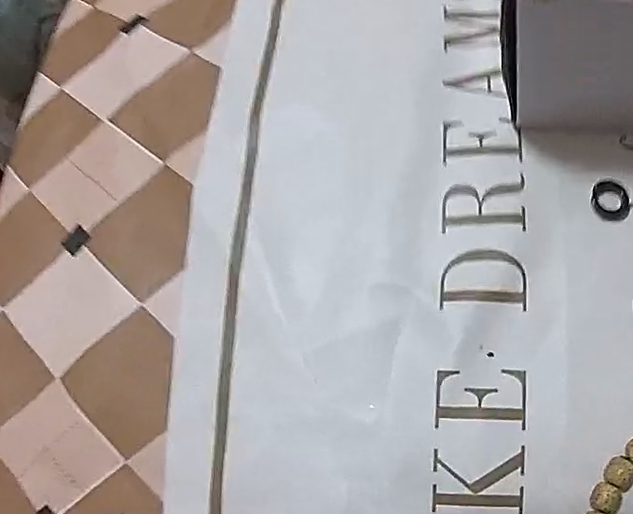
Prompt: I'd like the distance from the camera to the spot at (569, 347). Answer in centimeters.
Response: It's roughly 16.0 cm from the lens.

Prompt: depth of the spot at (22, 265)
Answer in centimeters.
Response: The spot at (22, 265) sits about 24.3 cm away.

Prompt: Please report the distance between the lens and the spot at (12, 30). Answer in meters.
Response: Around 0.322 m.

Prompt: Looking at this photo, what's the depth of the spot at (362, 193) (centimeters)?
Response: Depth: 19.9 cm.

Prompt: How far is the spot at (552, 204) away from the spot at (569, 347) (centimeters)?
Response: ~4.8 cm

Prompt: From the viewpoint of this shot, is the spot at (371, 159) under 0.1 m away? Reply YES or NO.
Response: NO

